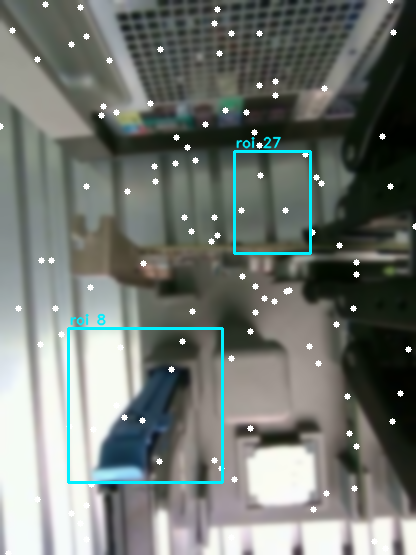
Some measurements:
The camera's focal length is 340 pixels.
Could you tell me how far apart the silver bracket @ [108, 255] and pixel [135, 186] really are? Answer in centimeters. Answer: about 16.4 cm
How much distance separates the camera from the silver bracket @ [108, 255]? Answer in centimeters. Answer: about 12.4 cm
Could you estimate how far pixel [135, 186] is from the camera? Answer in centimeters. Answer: about 27.3 cm
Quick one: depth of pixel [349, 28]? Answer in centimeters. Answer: about 16.5 cm
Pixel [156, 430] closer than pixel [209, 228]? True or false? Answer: true
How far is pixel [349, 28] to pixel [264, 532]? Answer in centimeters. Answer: about 34.5 cm
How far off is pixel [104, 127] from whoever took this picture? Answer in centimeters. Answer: about 23.2 cm
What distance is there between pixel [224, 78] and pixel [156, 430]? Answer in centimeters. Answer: about 18.9 cm
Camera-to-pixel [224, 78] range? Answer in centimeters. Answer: about 19.6 cm
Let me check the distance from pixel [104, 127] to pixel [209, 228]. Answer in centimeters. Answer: about 10.4 cm
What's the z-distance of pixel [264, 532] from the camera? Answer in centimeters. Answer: about 27.2 cm
